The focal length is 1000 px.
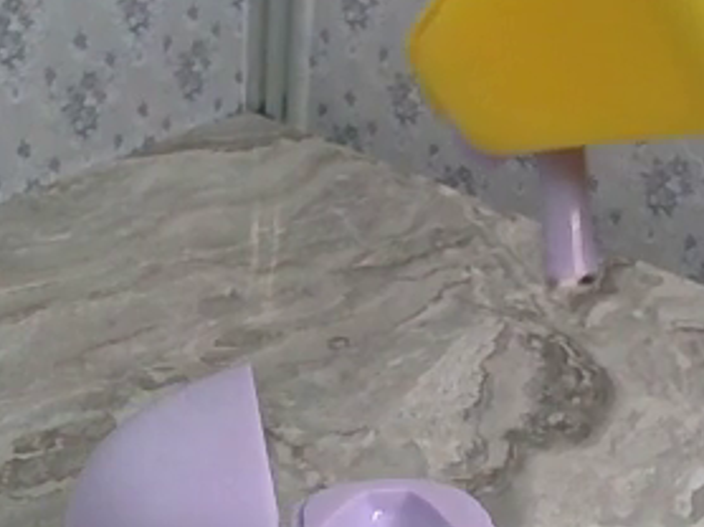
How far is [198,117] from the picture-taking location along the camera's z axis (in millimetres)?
873

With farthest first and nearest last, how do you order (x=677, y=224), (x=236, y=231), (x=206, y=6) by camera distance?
(x=206, y=6) > (x=677, y=224) > (x=236, y=231)

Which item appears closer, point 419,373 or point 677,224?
point 419,373

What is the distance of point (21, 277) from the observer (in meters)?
0.61

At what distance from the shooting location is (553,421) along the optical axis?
1.736 ft

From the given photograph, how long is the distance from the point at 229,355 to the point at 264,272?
0.315 feet

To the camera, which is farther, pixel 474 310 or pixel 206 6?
pixel 206 6

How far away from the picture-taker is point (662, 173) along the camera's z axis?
0.74 meters

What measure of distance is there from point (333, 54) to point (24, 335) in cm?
42.7

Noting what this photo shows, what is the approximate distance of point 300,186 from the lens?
756 mm

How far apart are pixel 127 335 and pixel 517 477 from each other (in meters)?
0.23

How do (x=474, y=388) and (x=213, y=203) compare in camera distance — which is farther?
(x=213, y=203)

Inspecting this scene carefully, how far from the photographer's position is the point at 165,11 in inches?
31.53

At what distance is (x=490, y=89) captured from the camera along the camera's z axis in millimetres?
110

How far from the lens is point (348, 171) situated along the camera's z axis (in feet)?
2.58

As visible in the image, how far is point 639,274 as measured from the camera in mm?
683

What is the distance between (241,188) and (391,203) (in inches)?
4.29

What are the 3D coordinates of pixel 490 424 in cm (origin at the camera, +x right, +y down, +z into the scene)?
(7.4, 8.6, 52.3)

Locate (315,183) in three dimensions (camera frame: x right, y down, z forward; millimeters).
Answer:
(-26, -58, 763)

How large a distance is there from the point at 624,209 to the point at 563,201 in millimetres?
684

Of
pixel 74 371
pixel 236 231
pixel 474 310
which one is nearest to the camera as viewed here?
pixel 74 371

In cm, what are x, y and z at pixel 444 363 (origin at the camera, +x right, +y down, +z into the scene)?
(5.3, 5.8, 56.8)

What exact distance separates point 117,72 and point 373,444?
0.41 meters
